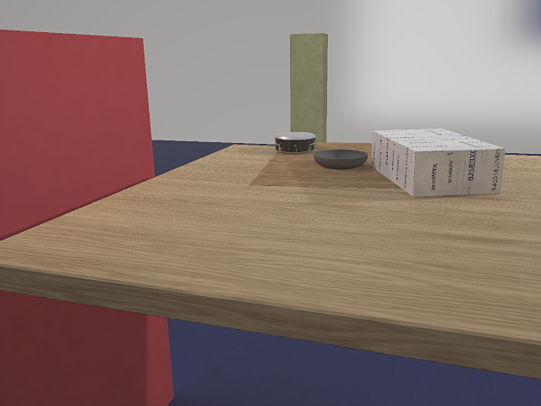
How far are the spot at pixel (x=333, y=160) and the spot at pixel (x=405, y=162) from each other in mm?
162

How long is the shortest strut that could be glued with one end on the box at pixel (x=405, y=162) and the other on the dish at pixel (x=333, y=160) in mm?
6

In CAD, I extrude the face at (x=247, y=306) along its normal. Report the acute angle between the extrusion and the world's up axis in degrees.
89

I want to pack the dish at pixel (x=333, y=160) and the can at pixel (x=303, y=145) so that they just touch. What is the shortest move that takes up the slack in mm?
84

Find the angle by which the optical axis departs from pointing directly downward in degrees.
74

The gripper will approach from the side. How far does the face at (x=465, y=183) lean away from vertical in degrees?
0

